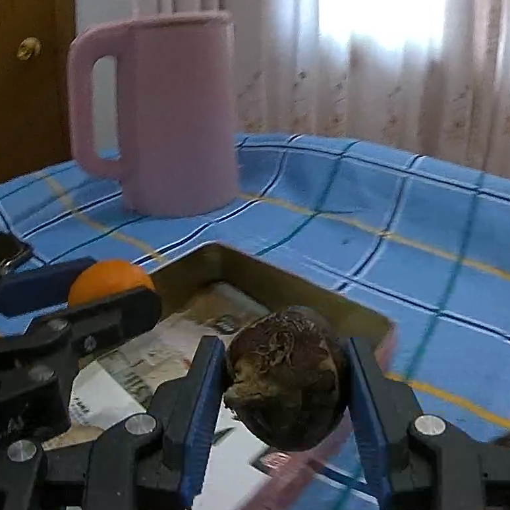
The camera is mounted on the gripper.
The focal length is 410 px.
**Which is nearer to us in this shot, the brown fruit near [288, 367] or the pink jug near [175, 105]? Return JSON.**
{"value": "brown fruit"}

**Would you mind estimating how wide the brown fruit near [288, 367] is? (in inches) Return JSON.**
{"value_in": 1.4}

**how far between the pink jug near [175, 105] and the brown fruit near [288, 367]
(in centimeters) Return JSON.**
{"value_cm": 33.9}

